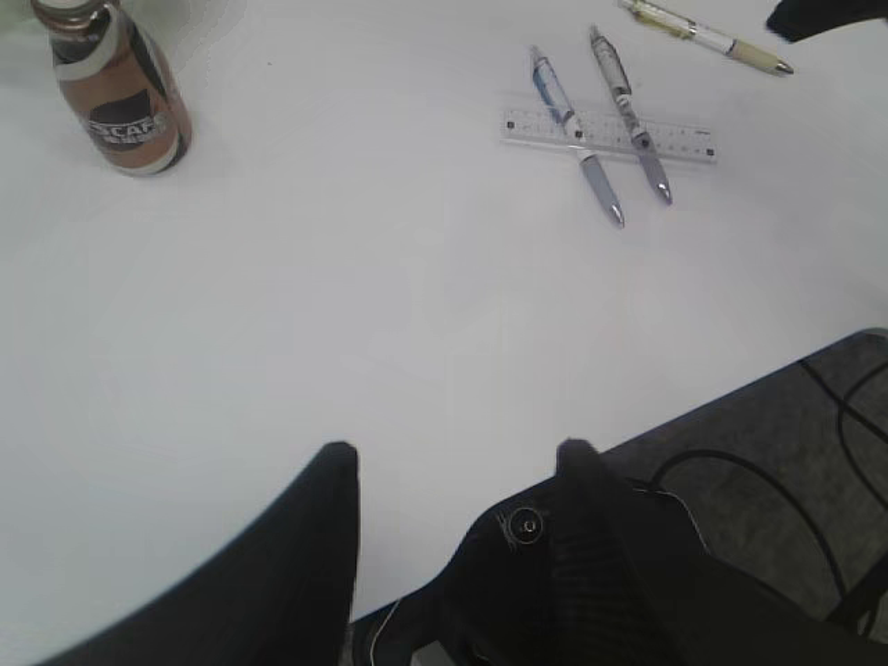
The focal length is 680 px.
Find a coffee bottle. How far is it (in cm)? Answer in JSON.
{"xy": [113, 70], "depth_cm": 34.3}
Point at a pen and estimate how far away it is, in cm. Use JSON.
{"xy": [562, 111], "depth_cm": 49.2}
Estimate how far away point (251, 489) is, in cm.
40.0
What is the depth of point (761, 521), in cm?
120.8
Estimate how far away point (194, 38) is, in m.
0.467
